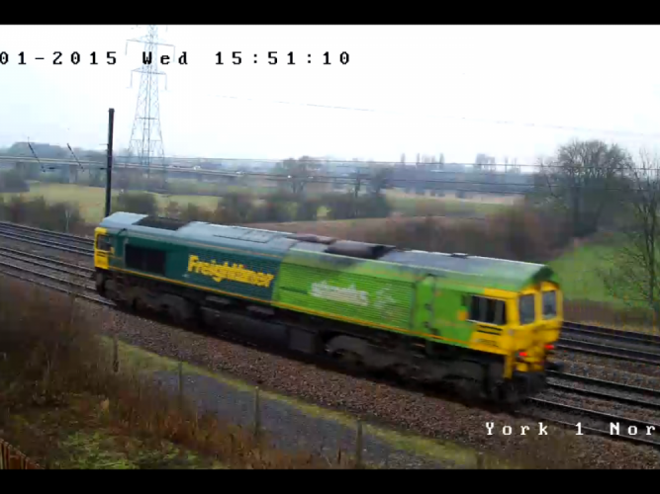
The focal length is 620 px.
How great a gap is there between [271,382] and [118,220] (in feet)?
33.7

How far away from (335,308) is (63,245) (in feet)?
72.0

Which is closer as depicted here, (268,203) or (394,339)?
(394,339)

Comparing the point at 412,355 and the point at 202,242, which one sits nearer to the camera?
the point at 412,355

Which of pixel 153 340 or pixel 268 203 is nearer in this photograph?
pixel 153 340

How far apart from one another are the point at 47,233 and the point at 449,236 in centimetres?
2347

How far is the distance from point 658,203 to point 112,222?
20.5 metres

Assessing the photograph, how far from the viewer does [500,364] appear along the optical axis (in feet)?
40.9

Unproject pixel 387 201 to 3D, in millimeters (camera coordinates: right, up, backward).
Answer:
(2455, 1974, -26845)

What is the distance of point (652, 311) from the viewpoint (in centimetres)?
2472

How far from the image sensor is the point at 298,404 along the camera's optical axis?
12594 millimetres

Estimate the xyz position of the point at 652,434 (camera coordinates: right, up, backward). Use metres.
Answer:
(6.00, -3.49, -11.83)

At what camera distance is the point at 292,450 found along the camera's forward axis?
10.0 m

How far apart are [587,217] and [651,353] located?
372 inches

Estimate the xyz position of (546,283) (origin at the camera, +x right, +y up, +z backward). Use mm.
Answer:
(4510, -753, -13163)

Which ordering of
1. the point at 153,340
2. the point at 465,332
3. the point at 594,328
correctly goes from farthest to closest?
1. the point at 594,328
2. the point at 153,340
3. the point at 465,332

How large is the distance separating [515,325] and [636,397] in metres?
3.90

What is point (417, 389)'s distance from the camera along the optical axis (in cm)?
1358

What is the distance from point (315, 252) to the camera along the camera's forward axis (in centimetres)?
1572

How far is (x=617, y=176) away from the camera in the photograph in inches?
1032

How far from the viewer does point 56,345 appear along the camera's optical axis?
1337cm

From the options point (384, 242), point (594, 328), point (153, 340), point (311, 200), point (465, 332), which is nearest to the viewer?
point (465, 332)
